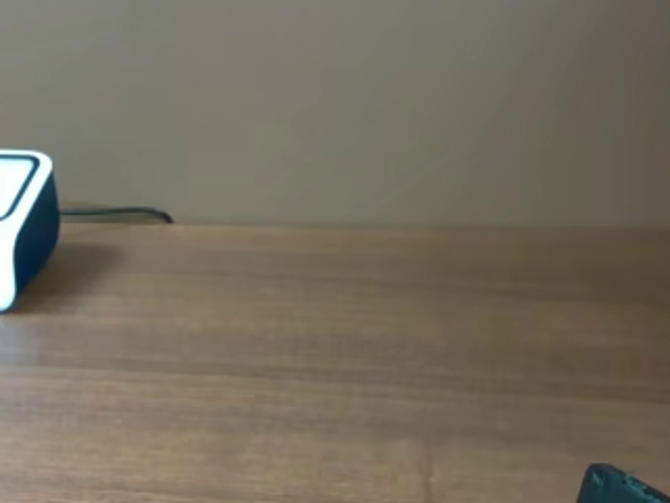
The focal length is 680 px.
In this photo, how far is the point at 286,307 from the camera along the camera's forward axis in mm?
499

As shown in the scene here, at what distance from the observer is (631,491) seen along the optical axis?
87mm

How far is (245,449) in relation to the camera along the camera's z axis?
36.5cm

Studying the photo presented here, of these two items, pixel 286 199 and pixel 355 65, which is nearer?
pixel 355 65

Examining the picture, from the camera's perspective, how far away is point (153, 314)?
0.482 m

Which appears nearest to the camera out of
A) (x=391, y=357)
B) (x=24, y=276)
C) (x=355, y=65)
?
(x=391, y=357)

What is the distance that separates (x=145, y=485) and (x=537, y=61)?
17.53 inches

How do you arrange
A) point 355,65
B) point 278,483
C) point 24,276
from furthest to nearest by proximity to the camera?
point 355,65, point 24,276, point 278,483

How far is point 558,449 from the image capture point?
0.382 m

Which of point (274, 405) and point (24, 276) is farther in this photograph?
point (24, 276)

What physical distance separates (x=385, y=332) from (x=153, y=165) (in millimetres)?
271

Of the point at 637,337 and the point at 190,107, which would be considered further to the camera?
the point at 190,107

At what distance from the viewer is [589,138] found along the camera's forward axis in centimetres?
60.5

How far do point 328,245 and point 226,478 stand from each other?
0.930ft

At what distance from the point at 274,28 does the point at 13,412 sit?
355 mm

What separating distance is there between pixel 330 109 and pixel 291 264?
0.452 feet

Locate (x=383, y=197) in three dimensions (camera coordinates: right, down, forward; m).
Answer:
(0.041, -0.049, 0.624)

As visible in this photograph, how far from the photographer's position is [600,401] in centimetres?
42.1

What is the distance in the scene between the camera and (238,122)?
1.924ft

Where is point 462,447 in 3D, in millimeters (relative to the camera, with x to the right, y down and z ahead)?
(67, 106, 378)

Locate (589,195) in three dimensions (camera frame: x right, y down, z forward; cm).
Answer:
(22.2, -5.0, 63.0)

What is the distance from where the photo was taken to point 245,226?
62.1cm

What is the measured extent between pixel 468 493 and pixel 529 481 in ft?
0.111
